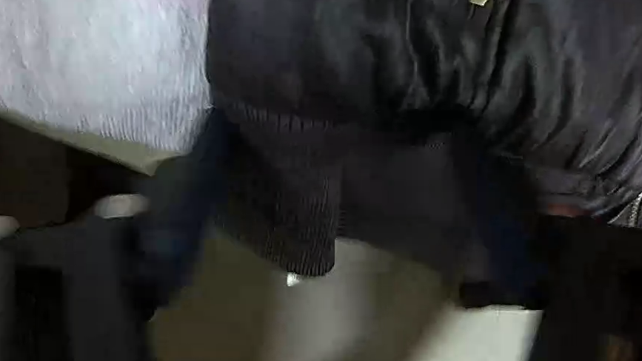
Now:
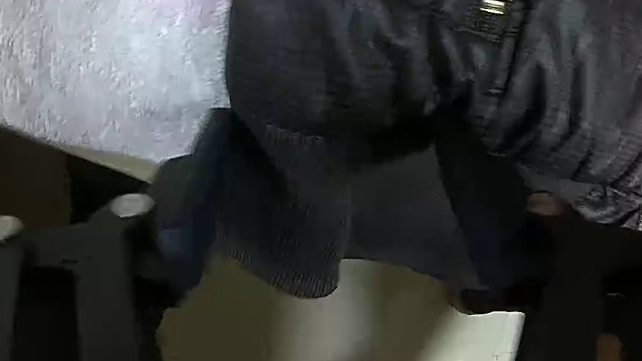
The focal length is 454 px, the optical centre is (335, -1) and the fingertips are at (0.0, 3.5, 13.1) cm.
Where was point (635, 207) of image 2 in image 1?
[626, 199]
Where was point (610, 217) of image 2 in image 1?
[601, 209]
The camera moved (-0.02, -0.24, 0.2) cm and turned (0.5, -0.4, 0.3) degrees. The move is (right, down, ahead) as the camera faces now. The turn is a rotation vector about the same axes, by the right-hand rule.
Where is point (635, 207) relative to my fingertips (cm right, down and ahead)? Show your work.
Same point in image 1: (626, 199)
Lens distortion: too large to triangulate
Estimated depth ~ 14.0 cm
Right of the camera ~ 12.2 cm
Down from the camera ~ 8.5 cm
From the fingertips = (right, down, depth) - fingertips = (12.2, 8.5, 14.0) - (0.0, 3.5, 13.1) = (12.2, 5.0, 0.9) cm
Between the fingers? no
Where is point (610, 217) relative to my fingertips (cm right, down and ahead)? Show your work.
Same point in image 1: (601, 209)
Lens distortion: too large to triangulate
Estimated depth ~ 13.9 cm
Right of the camera ~ 10.8 cm
Down from the camera ~ 8.6 cm
From the fingertips = (right, down, depth) - fingertips = (10.8, 8.6, 13.9) - (0.0, 3.5, 13.1) = (10.8, 5.1, 0.8) cm
Between the fingers? no
